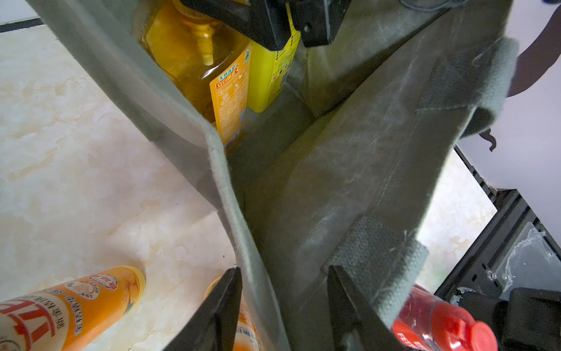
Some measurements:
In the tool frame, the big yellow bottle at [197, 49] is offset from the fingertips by 6.9cm to the left, 9.7cm up and 12.0cm forward.
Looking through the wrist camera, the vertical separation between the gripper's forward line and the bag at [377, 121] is 5.2cm up.
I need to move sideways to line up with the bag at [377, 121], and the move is 6.9cm to the right.
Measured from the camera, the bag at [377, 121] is 14.4cm away.
